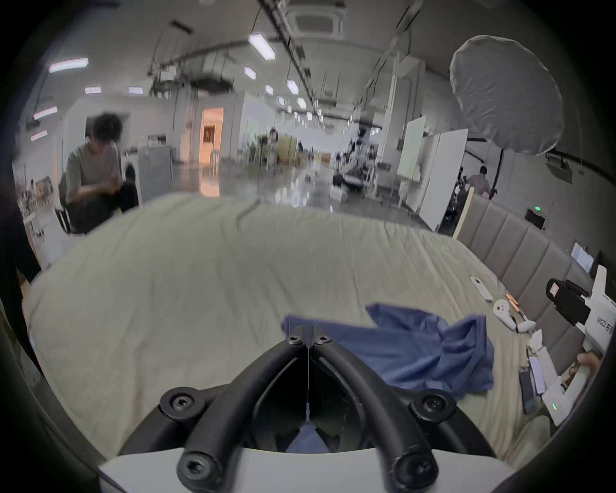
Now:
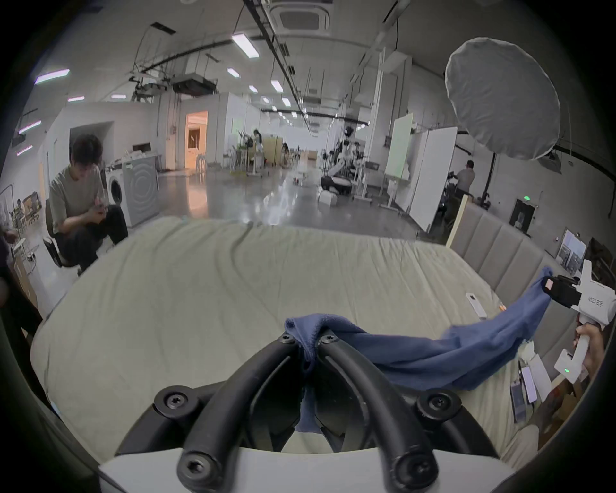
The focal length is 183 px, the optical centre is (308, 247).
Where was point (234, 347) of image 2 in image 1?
[225, 292]
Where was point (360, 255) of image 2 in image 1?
[364, 233]
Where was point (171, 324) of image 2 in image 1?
[168, 271]
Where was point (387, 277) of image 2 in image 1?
[390, 252]
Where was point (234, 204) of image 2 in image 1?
[245, 196]
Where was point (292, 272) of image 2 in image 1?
[295, 239]
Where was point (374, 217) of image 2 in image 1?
[383, 216]
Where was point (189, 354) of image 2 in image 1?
[178, 296]
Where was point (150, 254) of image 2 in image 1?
[160, 218]
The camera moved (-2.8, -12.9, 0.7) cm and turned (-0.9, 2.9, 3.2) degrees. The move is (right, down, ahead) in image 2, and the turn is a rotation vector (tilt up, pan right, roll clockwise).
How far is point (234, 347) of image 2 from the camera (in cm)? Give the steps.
In image 1: (225, 292)
Lens distortion: too large to triangulate
Depth by eye: about 37.0 cm
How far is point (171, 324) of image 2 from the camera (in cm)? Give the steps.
In image 1: (168, 271)
Lens distortion: too large to triangulate
Depth by eye: about 37.3 cm
